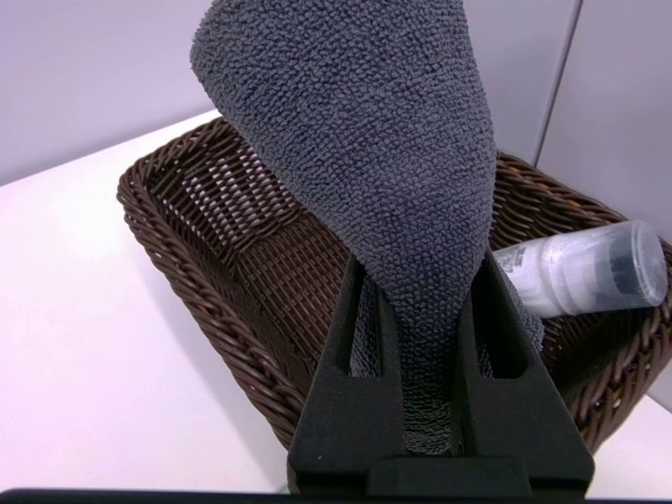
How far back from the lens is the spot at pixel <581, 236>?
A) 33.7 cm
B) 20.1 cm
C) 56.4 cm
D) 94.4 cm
B)
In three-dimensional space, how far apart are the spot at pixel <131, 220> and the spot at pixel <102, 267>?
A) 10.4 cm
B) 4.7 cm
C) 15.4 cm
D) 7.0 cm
C)
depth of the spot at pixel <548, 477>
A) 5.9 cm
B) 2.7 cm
A)
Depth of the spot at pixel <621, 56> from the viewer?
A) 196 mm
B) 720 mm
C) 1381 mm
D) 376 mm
A)
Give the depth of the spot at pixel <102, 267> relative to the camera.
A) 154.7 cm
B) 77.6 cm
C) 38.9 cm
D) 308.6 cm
C)
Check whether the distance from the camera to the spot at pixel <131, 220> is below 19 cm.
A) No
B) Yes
A)
